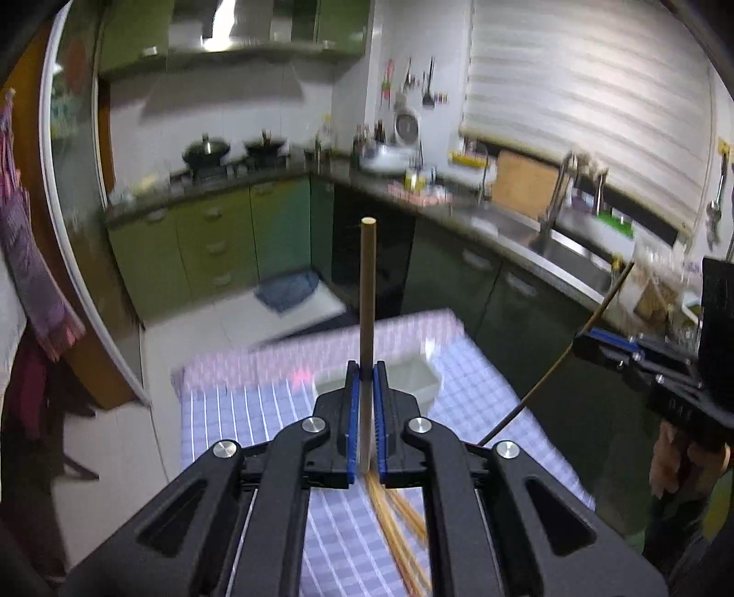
distance camera to the surface at (583, 213) - 97.2 centimeters.
the white utensil holder depth (from camera) - 35.3 centimeters.
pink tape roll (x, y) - Not visible.
